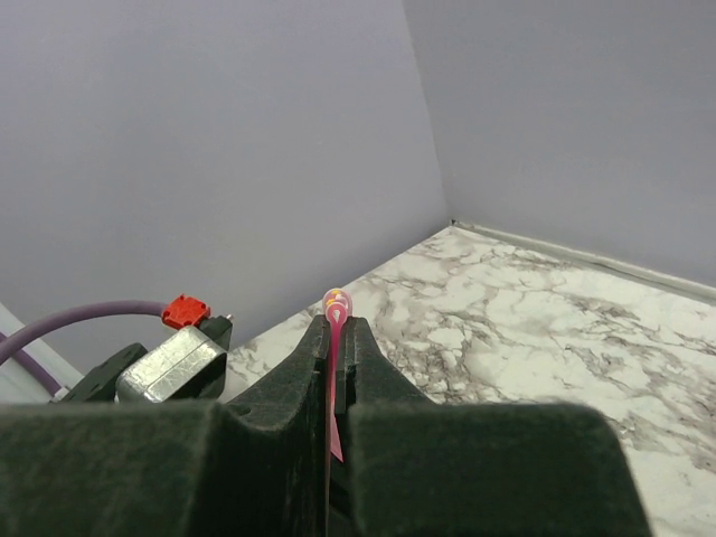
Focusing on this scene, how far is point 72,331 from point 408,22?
2.532ft

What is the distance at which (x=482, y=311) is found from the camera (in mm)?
657

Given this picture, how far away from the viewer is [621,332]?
54.6 centimetres

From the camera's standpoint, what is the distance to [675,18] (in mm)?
476

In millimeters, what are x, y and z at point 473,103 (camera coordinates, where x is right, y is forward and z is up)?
(200, 773, 294)

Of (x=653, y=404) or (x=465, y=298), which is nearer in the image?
(x=653, y=404)

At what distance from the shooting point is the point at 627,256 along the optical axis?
66.4 cm

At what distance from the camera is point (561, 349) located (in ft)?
1.802

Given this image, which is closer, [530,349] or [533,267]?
[530,349]

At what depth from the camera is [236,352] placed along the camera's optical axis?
29.24 inches

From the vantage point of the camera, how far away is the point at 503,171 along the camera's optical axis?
0.792 metres

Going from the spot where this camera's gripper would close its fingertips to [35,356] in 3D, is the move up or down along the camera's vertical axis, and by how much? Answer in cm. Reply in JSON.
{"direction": "down", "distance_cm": 4.2}

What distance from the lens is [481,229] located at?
89.0cm

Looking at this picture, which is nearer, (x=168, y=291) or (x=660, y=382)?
(x=660, y=382)

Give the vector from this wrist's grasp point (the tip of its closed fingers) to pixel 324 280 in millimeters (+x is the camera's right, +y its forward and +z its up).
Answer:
(-62, 712, -1)

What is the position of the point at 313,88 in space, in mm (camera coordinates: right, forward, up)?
(-78, 744, 308)

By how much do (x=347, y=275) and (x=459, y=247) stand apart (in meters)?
0.226

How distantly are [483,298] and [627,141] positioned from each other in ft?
0.949

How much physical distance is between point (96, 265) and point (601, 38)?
0.755 metres

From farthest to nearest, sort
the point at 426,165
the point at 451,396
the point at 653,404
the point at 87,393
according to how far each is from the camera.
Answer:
1. the point at 426,165
2. the point at 451,396
3. the point at 653,404
4. the point at 87,393

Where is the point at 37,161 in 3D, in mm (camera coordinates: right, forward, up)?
(-426, 575, 144)

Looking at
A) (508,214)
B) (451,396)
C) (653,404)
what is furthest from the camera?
(508,214)

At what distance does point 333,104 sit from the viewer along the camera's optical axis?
30.35 inches

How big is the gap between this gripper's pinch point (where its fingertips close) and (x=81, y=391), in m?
0.189

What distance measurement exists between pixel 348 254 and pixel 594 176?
44.7 cm

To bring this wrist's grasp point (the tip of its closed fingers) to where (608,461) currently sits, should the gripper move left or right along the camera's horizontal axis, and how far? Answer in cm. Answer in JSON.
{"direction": "right", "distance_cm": 2.5}

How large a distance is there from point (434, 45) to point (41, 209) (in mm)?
677
